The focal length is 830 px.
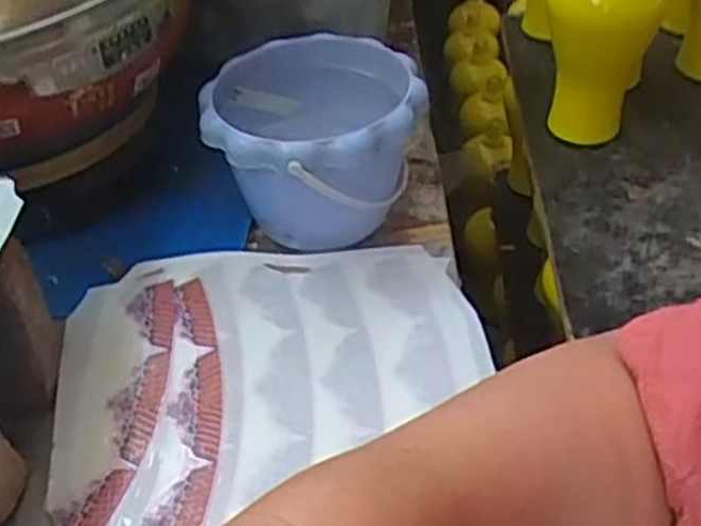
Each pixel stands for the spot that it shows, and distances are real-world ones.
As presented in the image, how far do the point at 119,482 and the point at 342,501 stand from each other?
0.308 metres

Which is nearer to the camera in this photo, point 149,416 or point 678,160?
point 149,416

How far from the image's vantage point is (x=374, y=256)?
0.617 meters

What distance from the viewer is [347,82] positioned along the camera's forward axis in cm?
65.3

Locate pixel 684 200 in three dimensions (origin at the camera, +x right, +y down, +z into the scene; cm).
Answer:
(31.4, -5.9, 79.6)

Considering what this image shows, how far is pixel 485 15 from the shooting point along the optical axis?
2.160 metres

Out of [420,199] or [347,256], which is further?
[420,199]

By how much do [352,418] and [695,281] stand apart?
35.2 centimetres

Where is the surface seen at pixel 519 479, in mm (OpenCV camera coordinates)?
(53, 68, 262)

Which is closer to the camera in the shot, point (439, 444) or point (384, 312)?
point (439, 444)

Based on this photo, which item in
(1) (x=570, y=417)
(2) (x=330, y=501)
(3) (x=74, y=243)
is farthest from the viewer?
(3) (x=74, y=243)

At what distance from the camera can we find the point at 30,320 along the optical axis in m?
0.486

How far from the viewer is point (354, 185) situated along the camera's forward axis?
55.7 cm

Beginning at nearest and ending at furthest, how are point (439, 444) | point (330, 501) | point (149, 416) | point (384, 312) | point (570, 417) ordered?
point (330, 501)
point (439, 444)
point (570, 417)
point (149, 416)
point (384, 312)

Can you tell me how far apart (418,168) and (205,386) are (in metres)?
0.288

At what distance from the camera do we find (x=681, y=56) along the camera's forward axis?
1.090 meters

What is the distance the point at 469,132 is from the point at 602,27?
3.092 ft

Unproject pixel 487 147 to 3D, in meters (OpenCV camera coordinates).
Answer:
(0.260, -0.220, 1.586)

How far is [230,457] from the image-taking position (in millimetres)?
494

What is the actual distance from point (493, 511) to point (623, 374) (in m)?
0.097

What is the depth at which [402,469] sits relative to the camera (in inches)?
9.37

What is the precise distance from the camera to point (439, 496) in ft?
0.773

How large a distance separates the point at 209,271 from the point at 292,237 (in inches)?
2.74
